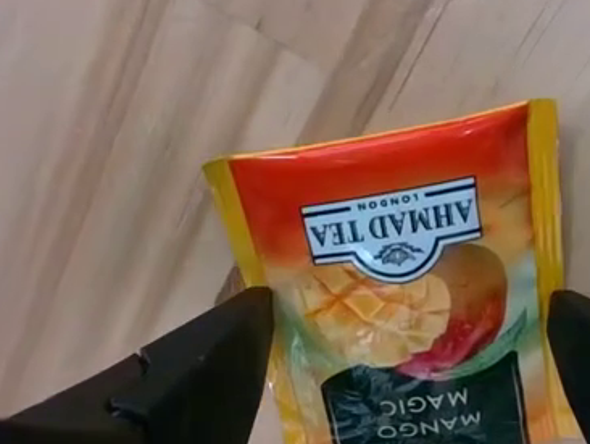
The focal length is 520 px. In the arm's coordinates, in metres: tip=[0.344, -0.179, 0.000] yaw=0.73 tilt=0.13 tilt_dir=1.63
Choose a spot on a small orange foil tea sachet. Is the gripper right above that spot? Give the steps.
Small orange foil tea sachet: at (392, 226)
Going straight down, the gripper lands at: (421, 316)
Error right in the image ≈ -0.007 m
Error up in the image ≈ 0.022 m
Image right, in the arm's axes = (cos(yaw), sin(yaw)) = (cos(0.73), sin(0.73)) = (0.745, 0.667)
Image up, in the arm's axes = (-sin(yaw), cos(yaw)) = (-0.667, 0.745)
Move = error right × image right + error up × image up = -0.007 × (0.745, 0.667) + 0.022 × (-0.667, 0.745) = (-0.020, 0.012) m
New position = tip + move = (0.344, -0.179) + (-0.020, 0.012) = (0.324, -0.167) m
Distance to move = √((-0.020)² + 0.012²) = 0.023 m
Lined up (within 0.02 m)? 0.023 ≥ 0.02, so no
